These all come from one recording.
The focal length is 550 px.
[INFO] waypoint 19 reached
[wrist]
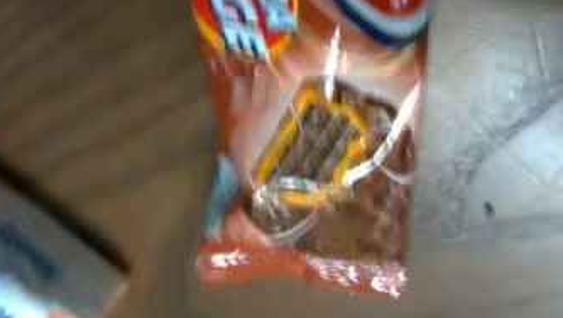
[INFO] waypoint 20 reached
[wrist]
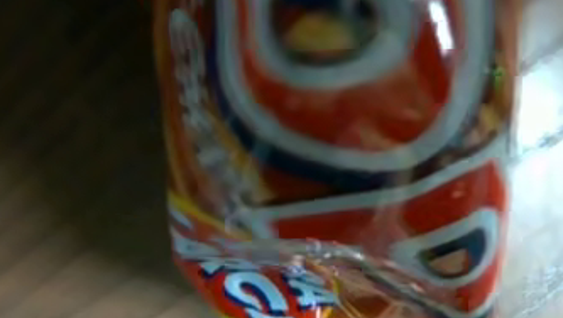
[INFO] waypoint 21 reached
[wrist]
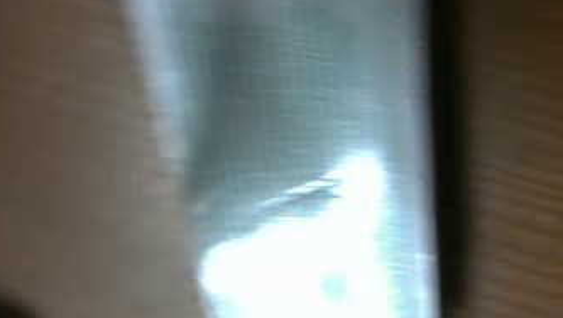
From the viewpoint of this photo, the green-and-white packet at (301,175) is 102 mm away.
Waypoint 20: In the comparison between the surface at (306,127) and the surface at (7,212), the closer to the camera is the surface at (306,127).
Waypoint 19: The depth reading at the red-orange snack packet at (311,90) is 103 mm.
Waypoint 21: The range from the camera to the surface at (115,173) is 140 mm.
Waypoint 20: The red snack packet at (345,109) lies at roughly 57 mm from the camera.
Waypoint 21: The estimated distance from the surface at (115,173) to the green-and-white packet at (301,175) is 58 mm.
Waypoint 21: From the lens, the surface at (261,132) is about 101 mm away.
